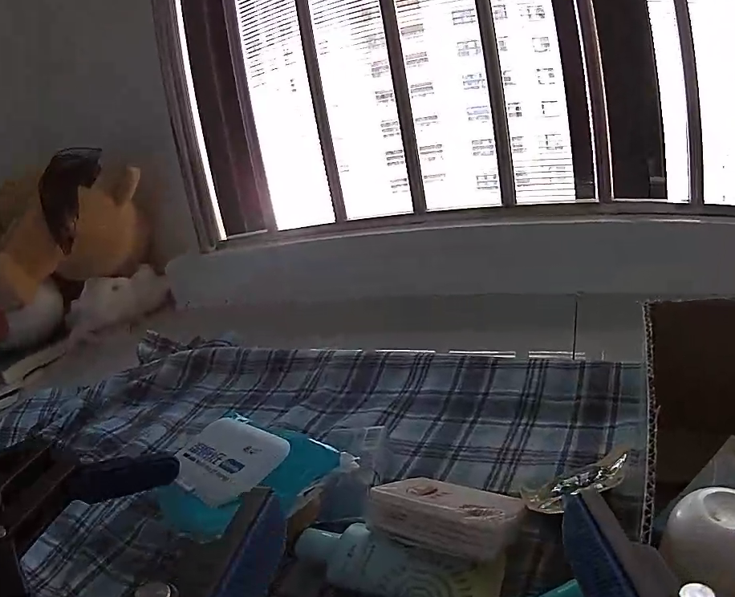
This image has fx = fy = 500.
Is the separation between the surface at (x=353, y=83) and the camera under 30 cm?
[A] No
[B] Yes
A

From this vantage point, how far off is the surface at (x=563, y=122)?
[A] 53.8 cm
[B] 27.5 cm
A

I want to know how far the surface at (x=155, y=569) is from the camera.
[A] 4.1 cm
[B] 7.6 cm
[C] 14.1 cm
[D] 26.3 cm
D

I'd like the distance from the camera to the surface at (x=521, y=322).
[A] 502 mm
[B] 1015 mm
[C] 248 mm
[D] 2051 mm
A

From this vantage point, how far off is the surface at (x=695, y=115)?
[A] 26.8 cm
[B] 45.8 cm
B

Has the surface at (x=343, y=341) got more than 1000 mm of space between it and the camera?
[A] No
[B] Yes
A

